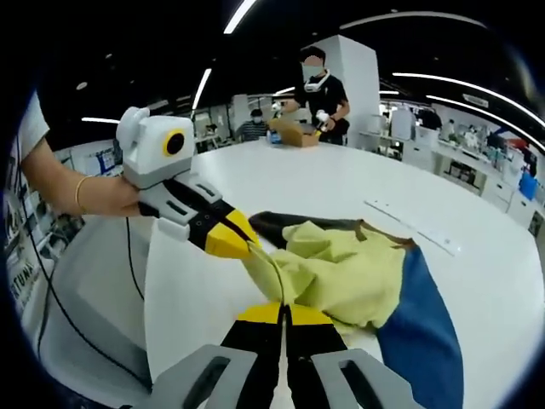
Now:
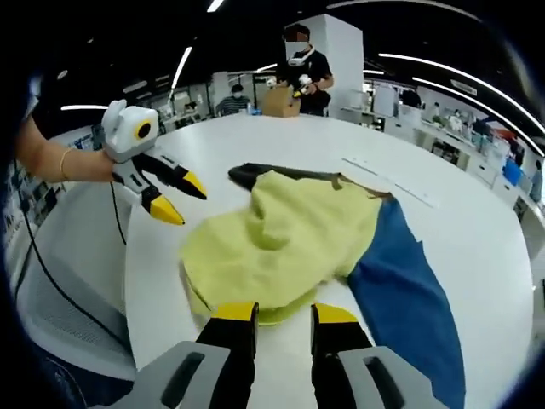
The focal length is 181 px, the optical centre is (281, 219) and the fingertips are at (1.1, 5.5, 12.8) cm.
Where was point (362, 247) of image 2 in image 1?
[390, 302]
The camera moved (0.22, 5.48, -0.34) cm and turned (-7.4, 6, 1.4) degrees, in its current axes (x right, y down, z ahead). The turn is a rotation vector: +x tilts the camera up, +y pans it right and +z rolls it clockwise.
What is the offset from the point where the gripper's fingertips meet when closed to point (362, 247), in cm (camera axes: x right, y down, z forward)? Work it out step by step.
In image 1: (390, 302)
Lens distortion: too large to triangulate
Depth ≈ 21.9 cm
Right of the camera ≈ 10.7 cm
Down from the camera ≈ 3.7 cm
Offset = (right, down, depth) − fingertips = (10.7, 3.7, 21.9) − (1.1, 5.5, 12.8) = (9.6, -1.8, 9.1) cm
Between the fingers? no
